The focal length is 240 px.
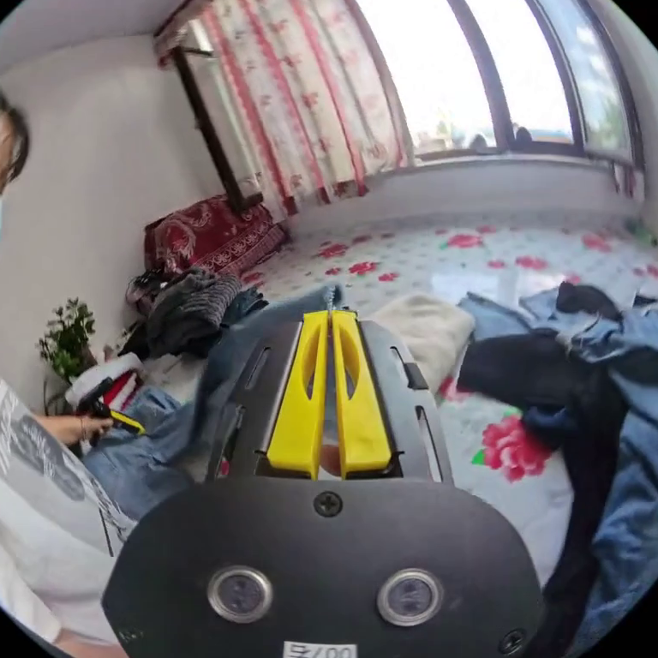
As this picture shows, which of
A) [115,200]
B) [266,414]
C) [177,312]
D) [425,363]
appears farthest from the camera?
[115,200]

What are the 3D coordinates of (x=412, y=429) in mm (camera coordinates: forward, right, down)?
(66, 25, 30)

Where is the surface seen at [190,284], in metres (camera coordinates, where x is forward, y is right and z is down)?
(0.736, -0.472, -0.151)

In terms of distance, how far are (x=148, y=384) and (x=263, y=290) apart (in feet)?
2.411

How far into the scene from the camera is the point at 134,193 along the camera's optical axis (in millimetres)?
1221

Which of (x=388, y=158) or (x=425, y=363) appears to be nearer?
(x=425, y=363)

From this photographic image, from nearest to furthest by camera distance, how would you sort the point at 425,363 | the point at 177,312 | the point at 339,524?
the point at 339,524
the point at 425,363
the point at 177,312

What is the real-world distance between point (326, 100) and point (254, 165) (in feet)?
2.235

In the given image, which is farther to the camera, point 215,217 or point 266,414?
point 215,217

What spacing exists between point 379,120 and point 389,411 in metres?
1.688

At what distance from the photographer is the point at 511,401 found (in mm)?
423

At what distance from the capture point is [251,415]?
70mm

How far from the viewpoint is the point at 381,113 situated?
3.590 ft

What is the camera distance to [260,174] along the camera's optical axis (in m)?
1.485

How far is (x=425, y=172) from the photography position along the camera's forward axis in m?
1.234

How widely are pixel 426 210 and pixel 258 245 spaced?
1.167 meters

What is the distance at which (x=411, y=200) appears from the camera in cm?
137.2

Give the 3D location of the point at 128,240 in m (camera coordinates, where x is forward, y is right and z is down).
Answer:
(1.284, -1.415, -0.615)

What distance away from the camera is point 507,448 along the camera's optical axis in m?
0.359

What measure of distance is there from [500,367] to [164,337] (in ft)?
3.408

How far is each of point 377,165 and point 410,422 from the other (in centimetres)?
164.0

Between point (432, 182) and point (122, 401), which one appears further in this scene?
point (432, 182)

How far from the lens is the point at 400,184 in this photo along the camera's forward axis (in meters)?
1.326
